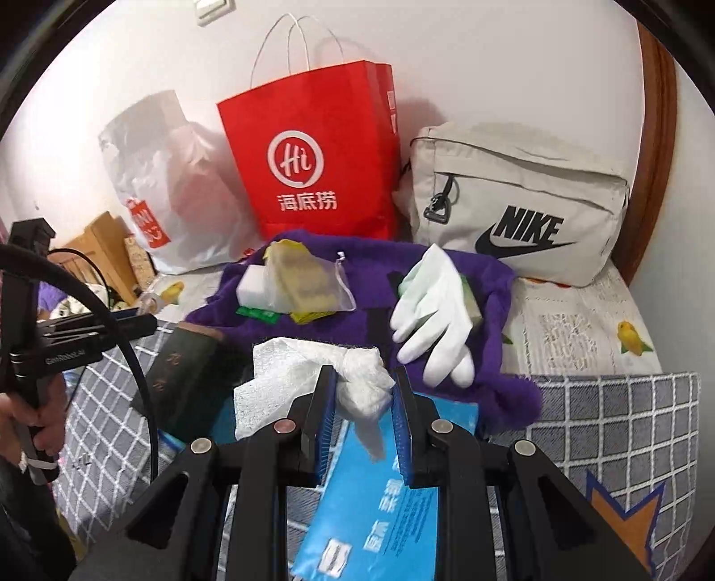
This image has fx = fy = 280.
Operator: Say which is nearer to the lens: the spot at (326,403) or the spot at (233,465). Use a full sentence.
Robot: Between the spot at (326,403) and the spot at (233,465), the one closer to the camera is the spot at (233,465).
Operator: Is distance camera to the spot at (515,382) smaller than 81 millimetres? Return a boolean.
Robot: False
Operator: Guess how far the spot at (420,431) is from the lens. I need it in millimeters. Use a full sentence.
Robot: The spot at (420,431) lies at roughly 75 millimetres from the camera.
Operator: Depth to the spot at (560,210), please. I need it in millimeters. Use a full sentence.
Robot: Relative to the camera, the spot at (560,210) sits at a depth of 267 millimetres.
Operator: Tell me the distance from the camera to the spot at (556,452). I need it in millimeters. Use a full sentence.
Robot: From the lens, the spot at (556,452) is about 175 millimetres away.
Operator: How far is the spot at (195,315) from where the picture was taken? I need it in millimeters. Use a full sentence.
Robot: The picture puts the spot at (195,315) at a depth of 297 millimetres.
